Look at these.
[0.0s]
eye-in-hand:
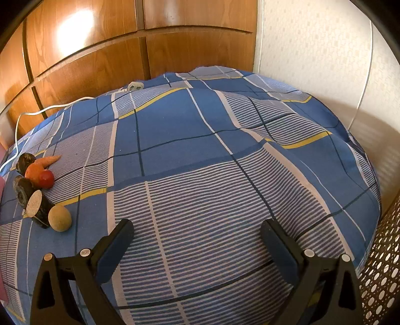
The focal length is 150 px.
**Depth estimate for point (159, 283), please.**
8.0cm from the camera.

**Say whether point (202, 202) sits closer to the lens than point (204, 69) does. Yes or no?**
Yes.

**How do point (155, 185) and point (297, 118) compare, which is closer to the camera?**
Closer: point (155, 185)

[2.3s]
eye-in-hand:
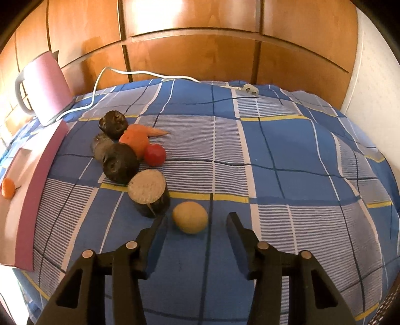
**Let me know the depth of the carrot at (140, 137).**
Approximately 16.6cm.

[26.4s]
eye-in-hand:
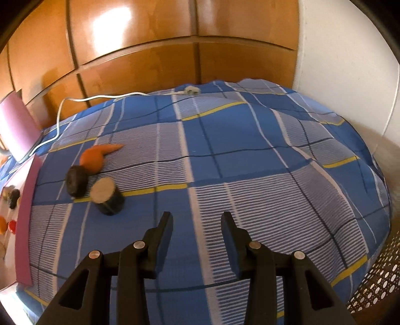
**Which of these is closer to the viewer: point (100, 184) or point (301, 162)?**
The nearer one is point (100, 184).

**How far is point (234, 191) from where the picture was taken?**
Roughly 16.6cm.

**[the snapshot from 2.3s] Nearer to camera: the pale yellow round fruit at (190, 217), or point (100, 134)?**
The pale yellow round fruit at (190, 217) is closer to the camera.

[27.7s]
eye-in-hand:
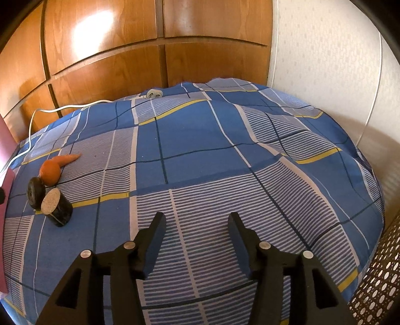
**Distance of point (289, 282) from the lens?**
It's roughly 7.7cm from the lens.

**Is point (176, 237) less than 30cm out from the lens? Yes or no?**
Yes.

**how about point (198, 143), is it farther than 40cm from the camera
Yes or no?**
No.

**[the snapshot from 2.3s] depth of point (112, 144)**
About 14.5cm.

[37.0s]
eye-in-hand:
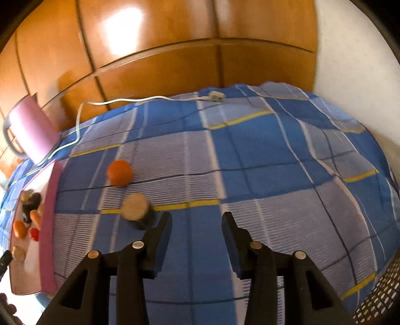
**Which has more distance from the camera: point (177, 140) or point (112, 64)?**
Probably point (112, 64).

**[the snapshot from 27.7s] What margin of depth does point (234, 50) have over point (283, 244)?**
I'd say 27.3cm.

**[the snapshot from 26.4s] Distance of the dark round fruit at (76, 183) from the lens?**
About 15.3cm.

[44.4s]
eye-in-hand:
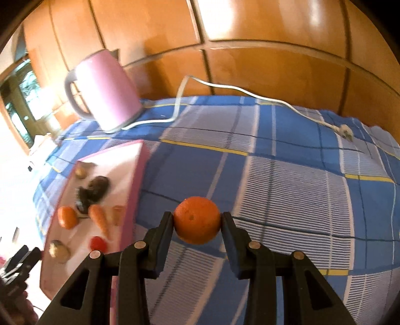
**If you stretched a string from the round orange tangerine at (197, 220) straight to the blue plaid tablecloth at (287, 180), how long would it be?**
Somewhere around 15.5cm.

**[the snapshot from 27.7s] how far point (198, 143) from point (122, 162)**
About 10.5cm.

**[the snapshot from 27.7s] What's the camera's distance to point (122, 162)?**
Around 18.3cm.

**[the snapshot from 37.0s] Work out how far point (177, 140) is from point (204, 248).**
roughly 19.1cm

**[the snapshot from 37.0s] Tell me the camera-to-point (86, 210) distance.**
Its depth is about 18.9cm.

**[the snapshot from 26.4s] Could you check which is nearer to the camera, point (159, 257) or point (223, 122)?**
Point (159, 257) is closer to the camera.

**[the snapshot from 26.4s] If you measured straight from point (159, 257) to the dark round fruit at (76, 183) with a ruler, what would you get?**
Close to 16.1cm.

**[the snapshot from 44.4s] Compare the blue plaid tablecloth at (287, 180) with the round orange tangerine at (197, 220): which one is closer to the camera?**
The round orange tangerine is nearer the lens.

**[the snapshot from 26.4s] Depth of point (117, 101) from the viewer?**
That's 35.0cm.

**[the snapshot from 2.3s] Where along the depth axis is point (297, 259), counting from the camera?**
The camera is 6.0cm from point (297, 259).

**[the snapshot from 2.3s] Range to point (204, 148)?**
Approximately 19.3cm.

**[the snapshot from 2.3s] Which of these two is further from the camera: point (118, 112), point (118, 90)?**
Point (118, 90) is the farther one.

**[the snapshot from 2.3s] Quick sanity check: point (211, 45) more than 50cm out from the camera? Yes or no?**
No.

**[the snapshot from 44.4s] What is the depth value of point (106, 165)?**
It's 28.2cm away.

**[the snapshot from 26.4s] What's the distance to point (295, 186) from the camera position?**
Estimated at 16.4cm.

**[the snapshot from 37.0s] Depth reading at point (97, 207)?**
Estimated at 19.1cm.

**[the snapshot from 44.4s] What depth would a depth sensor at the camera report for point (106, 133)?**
39.5cm, roughly.

